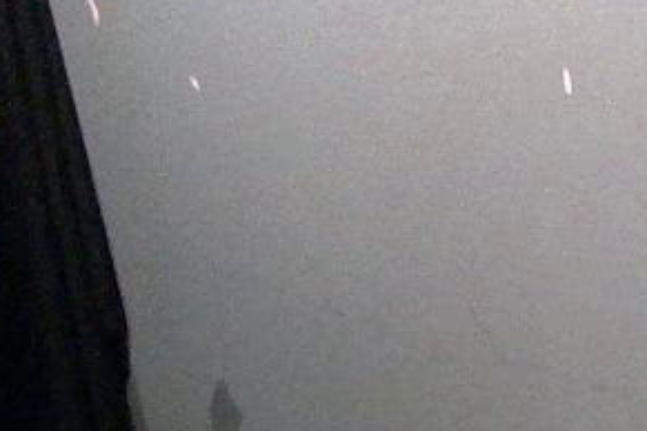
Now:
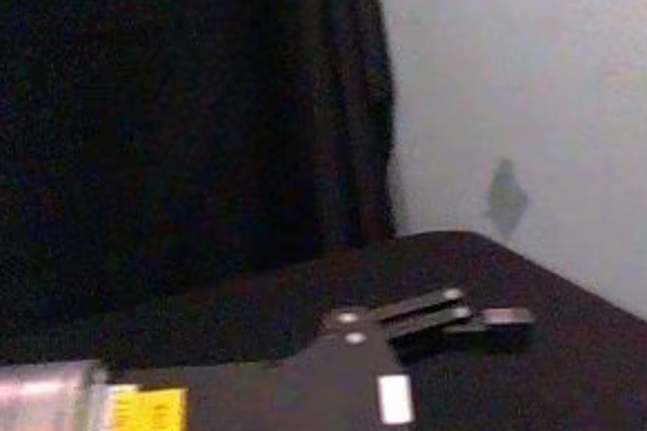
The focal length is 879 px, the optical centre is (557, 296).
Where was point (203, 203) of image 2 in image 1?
out of view
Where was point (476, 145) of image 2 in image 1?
[198, 370]
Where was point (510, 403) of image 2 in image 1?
out of view
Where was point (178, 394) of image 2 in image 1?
out of view
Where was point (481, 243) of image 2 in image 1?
out of view
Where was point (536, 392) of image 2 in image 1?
out of view
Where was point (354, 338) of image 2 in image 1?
out of view
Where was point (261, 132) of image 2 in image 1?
out of view
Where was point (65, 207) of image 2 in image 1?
out of view
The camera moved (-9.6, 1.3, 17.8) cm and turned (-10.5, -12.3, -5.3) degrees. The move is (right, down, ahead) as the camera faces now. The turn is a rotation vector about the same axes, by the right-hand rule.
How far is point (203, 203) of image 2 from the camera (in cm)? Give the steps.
Same point in image 1: out of view, so can't triangulate
Depth ~ 85.2 cm
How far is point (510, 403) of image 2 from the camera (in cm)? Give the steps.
Same point in image 1: out of view, so can't triangulate
Depth ~ 54.6 cm
